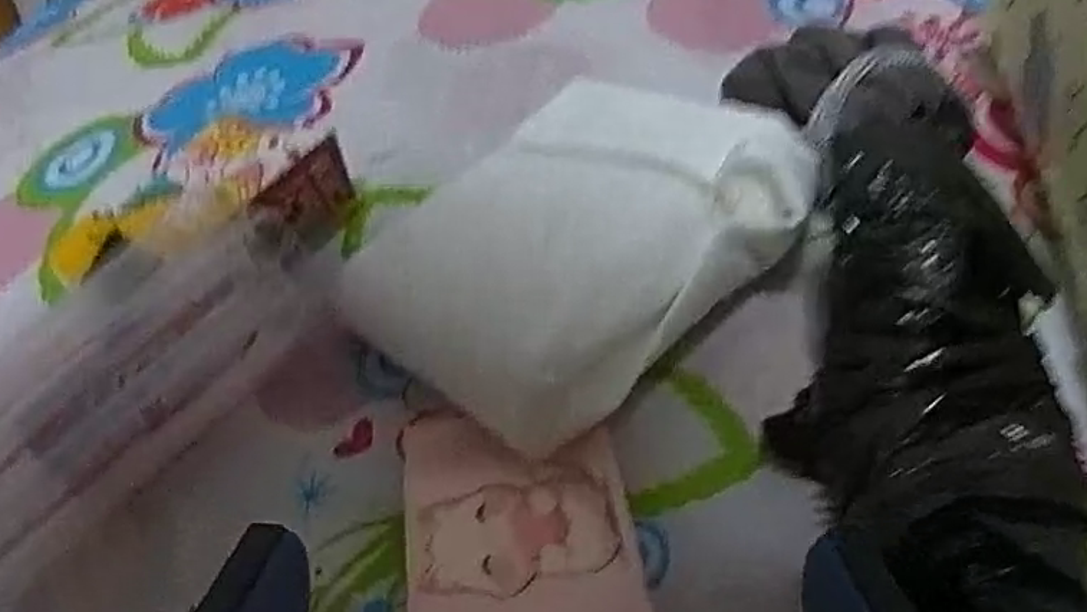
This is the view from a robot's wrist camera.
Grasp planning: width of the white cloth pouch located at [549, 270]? 8.6 cm
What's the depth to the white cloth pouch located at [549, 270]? 16.7 cm
